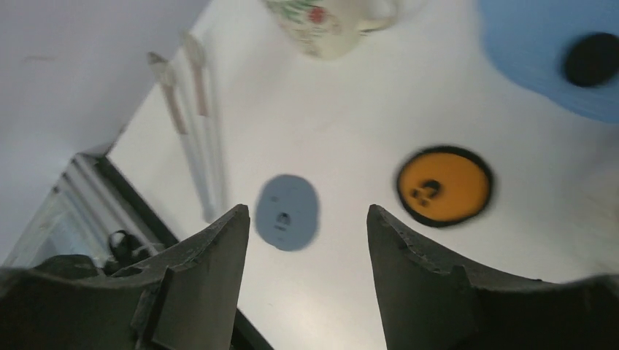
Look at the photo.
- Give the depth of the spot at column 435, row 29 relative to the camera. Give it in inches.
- approximately 13.5 inches
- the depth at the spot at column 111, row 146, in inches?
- approximately 22.7 inches
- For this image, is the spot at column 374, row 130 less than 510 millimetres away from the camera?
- yes
